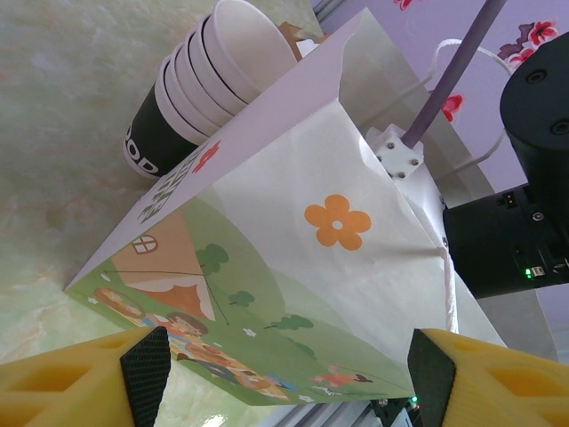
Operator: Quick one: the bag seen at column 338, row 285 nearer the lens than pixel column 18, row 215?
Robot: yes
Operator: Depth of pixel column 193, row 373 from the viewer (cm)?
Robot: 32.0cm
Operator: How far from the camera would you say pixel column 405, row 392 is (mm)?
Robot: 212mm
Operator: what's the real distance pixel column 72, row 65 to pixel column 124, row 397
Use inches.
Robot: 14.7in
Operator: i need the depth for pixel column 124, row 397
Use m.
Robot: 0.071m
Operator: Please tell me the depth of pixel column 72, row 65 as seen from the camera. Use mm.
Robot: 343mm
